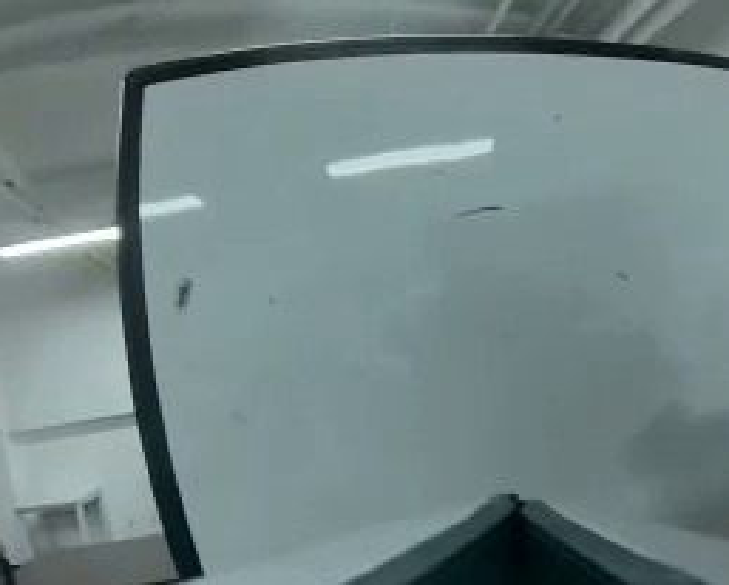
Compare the spot at pixel (591,401) with the spot at pixel (180,137): which one is closer to the camera? spot at pixel (591,401)
Range to the whiteboard seen at (500,305)? Report lengths in meters. Just the number. 0.342
Using depth, how far is the spot at pixel (205,251) from the whiteboard seen at (500,305)? Report lengths in meters. Just the number. 0.244
Compute the depth of the spot at pixel (134,333) in camera coordinates. Report lengths in meters. Just the number. 0.343
